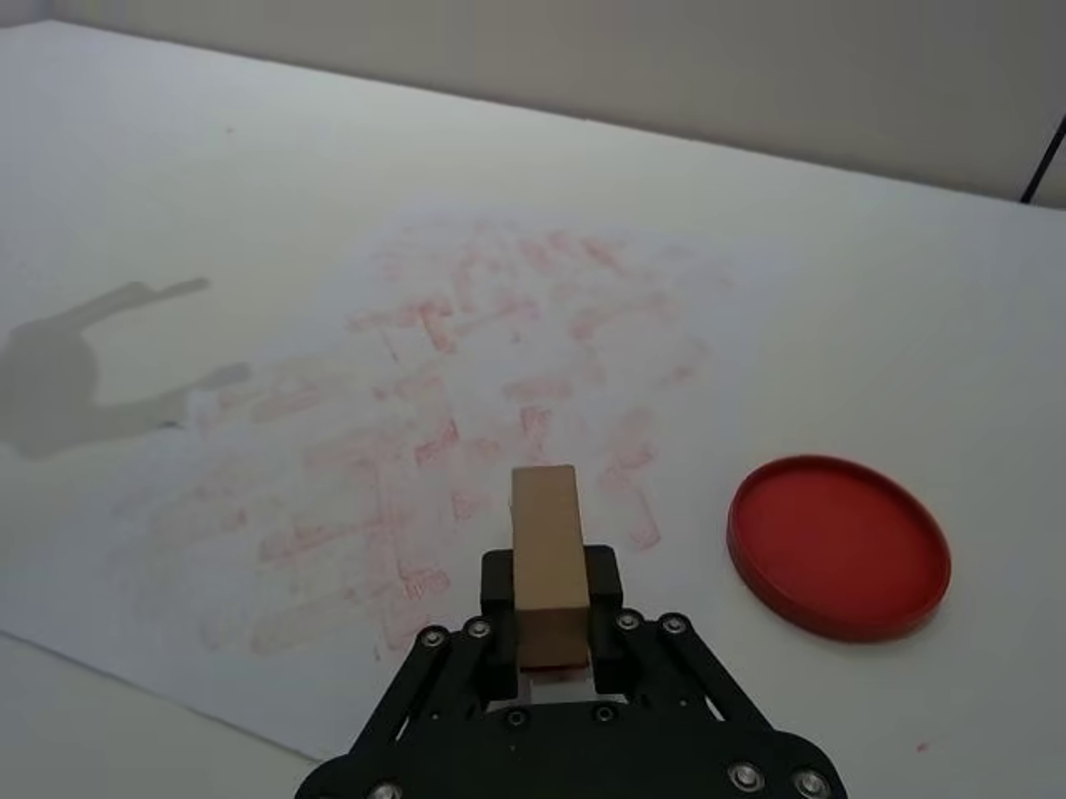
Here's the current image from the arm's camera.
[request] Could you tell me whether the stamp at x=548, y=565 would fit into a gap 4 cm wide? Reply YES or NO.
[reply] YES
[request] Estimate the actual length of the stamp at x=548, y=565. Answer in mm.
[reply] 51 mm
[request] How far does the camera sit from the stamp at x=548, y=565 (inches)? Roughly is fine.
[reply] 6 in
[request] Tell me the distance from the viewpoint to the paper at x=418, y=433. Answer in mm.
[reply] 240 mm
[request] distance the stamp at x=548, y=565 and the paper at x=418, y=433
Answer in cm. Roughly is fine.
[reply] 10 cm
